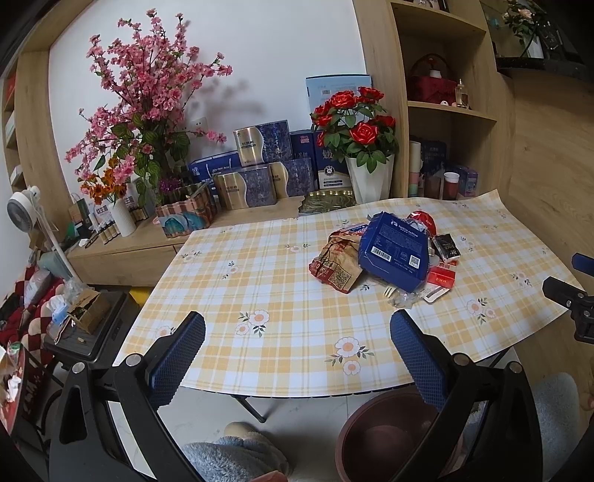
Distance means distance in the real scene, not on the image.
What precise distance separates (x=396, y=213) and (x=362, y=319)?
1.396 feet

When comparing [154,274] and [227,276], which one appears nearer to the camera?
[227,276]

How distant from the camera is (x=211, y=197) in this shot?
2.995 feet

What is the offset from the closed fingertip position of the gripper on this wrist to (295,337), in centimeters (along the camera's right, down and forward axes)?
(0.0, 12.1, 24.0)

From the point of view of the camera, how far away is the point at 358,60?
0.73 meters

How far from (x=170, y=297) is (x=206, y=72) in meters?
0.81

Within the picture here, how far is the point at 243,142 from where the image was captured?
2.689 ft

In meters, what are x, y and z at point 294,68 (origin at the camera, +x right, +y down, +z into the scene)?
(-0.005, -0.783, 0.777)

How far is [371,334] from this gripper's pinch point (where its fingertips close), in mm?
277

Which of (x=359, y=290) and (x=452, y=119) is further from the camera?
(x=452, y=119)

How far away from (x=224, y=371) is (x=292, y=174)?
0.78 m

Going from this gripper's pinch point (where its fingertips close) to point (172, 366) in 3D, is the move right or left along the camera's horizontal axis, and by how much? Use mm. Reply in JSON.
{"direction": "left", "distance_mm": 50}

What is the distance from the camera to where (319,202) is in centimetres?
87.8

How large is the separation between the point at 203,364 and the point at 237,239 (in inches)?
16.14

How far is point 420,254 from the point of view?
395 mm

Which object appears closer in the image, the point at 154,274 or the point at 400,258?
the point at 400,258

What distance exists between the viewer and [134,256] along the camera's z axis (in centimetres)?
88.9

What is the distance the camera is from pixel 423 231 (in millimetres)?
448

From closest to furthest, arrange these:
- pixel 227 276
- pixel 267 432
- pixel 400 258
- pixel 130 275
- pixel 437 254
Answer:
pixel 400 258
pixel 437 254
pixel 227 276
pixel 267 432
pixel 130 275

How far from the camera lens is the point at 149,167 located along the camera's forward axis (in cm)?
87.5

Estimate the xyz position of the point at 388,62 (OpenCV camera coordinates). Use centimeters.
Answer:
(30.5, -60.3, 52.0)

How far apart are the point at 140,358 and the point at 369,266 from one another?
373 millimetres

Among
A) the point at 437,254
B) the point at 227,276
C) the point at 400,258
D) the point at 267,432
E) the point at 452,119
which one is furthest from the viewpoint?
the point at 452,119

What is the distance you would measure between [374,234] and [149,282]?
1086mm

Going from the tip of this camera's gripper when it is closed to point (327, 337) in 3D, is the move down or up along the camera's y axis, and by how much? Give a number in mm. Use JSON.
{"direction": "down", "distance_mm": 118}

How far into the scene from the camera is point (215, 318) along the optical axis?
1.395 ft

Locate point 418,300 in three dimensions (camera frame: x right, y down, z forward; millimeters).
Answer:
(238, 104, 387)
